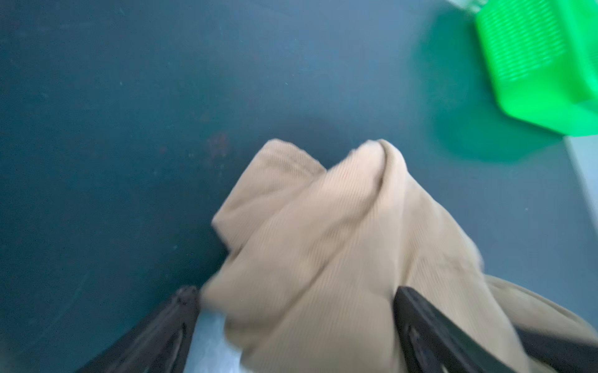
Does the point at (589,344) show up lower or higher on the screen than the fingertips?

In the camera image, the point at (589,344) appears lower than the fingertips.

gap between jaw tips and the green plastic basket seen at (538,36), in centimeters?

It's 41.3 cm.

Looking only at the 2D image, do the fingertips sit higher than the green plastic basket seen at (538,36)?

No.

